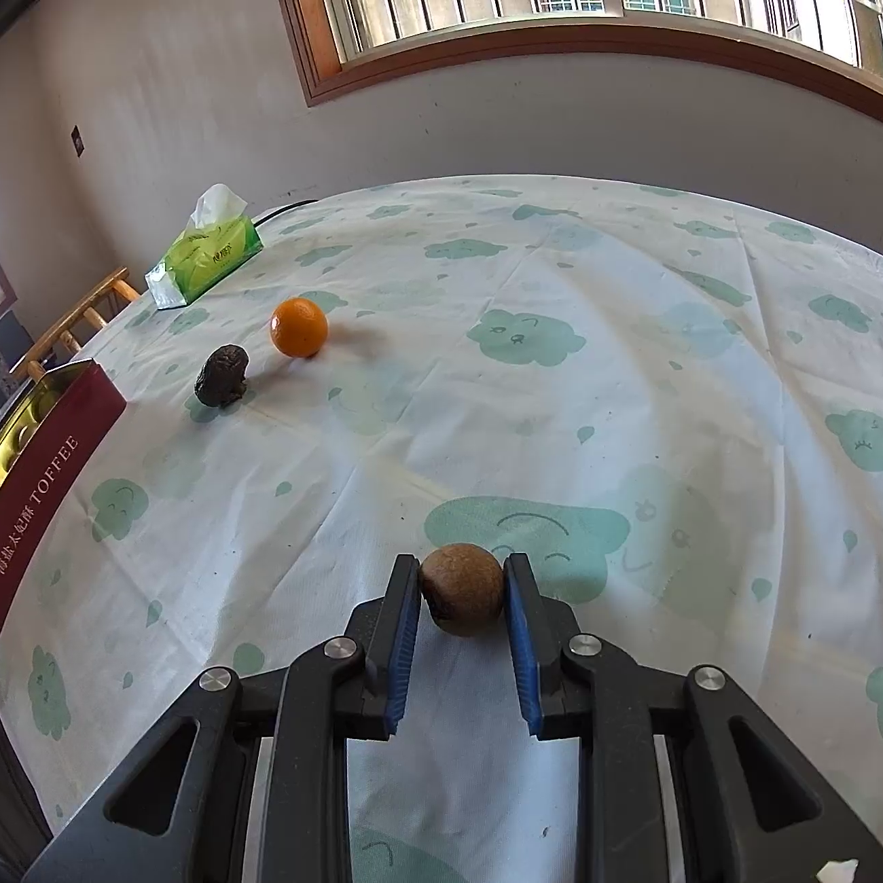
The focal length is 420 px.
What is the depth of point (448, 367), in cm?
20.0
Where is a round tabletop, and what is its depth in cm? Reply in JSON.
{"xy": [600, 339], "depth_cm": 19.5}
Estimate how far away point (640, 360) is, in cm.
18.0
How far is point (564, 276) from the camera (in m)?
0.25
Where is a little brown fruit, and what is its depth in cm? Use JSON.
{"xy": [462, 587], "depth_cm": 10.7}
